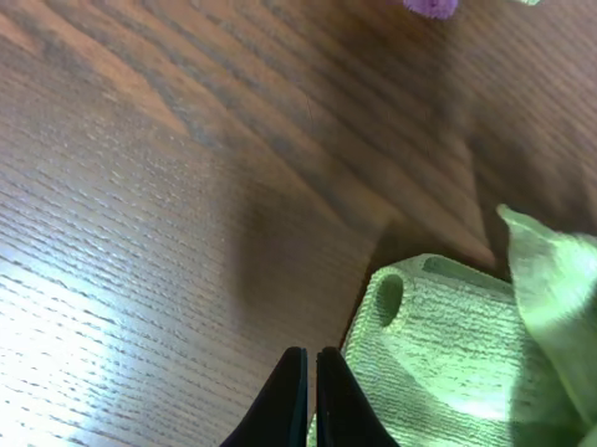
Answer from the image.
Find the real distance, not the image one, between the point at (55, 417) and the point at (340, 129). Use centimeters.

Roughly 16.4 centimeters.

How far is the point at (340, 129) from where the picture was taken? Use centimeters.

Roughly 18.0 centimeters from the viewpoint.

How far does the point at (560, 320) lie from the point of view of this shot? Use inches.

The camera is 5.8 inches from the point at (560, 320).

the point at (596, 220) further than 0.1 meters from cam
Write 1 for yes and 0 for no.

1

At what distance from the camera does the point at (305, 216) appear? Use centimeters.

Depth: 17.8 centimeters.

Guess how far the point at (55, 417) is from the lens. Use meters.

Roughly 0.156 meters from the viewpoint.

